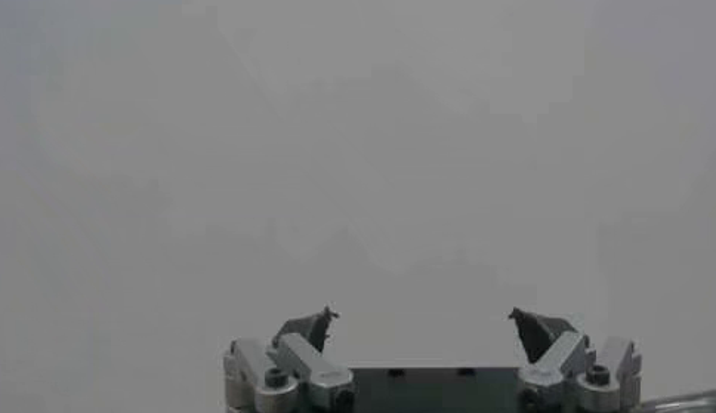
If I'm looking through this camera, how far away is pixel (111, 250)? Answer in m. It's roughly 0.683 metres from the lens.
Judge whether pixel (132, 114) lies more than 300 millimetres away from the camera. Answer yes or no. Yes
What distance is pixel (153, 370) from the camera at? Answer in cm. Maybe 66.4 centimetres.
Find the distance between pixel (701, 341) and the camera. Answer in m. I'd estimate 0.658 metres.
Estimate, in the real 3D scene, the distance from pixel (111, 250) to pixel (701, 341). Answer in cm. Roughly 83.9 centimetres in a straight line.
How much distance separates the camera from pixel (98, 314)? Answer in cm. 67.4 centimetres.
